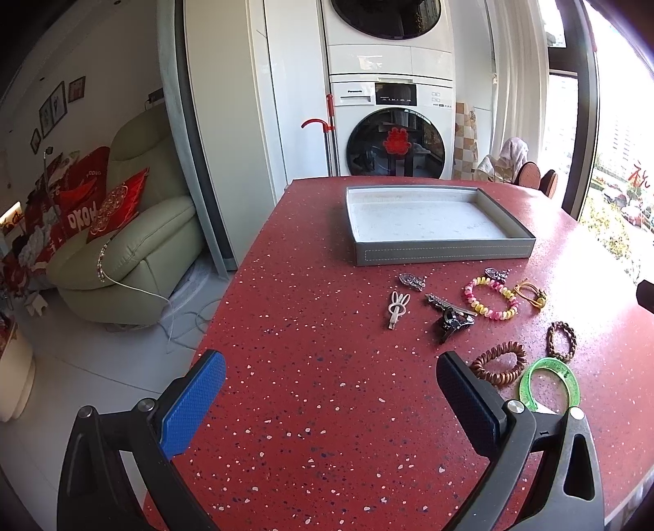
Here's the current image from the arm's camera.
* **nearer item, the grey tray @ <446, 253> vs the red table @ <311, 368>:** the red table
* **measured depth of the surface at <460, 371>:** 88 mm
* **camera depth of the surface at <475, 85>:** 919 mm
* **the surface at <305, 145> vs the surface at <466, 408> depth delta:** 1028 mm
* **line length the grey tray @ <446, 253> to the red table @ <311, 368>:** 226 mm
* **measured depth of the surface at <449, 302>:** 264 mm
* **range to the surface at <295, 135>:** 1069 mm
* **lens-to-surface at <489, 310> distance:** 237 mm
